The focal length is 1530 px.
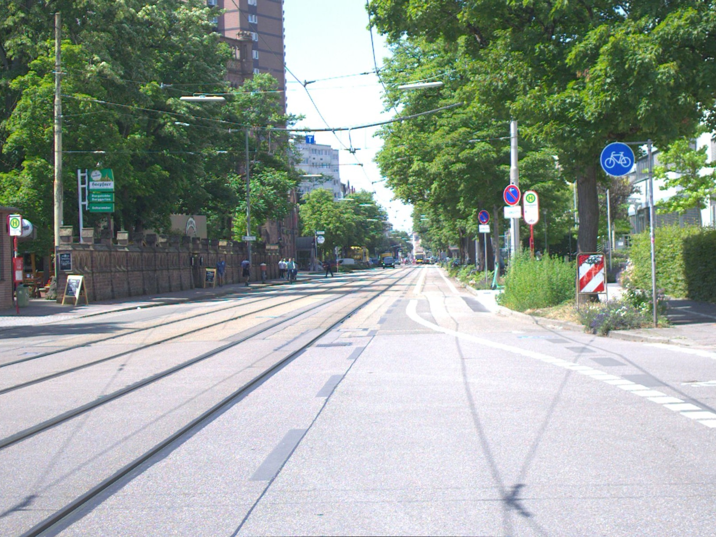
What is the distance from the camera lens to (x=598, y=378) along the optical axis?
58.4 ft

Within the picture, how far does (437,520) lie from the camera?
341 inches

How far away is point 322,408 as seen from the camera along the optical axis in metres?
15.4

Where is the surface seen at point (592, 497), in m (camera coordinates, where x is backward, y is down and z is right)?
(-9.27, 1.38, 1.42)

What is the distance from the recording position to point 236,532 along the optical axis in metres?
8.42

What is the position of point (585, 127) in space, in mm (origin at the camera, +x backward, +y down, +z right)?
(-27490, -2520, 4081)

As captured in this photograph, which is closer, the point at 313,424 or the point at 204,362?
the point at 313,424

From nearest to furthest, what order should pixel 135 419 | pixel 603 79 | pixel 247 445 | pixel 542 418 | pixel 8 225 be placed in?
pixel 247 445 < pixel 542 418 < pixel 135 419 < pixel 603 79 < pixel 8 225

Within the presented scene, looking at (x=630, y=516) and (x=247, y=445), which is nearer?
(x=630, y=516)

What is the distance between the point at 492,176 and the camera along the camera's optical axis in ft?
213

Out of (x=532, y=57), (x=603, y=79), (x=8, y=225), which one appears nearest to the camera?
(x=603, y=79)

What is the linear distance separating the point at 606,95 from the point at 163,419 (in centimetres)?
1396

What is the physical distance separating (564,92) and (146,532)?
911 inches

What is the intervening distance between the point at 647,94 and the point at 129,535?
19.1m

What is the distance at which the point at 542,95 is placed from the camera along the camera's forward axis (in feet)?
90.1

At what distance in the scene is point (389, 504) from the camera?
911cm

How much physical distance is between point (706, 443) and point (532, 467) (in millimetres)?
1850

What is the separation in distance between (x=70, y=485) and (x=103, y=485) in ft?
0.81

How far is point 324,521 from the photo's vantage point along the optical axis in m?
8.68

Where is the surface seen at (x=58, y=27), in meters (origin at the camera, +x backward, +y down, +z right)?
(-68.37, -10.69, -13.33)

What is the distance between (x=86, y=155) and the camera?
68.1 metres

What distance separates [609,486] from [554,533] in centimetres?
165
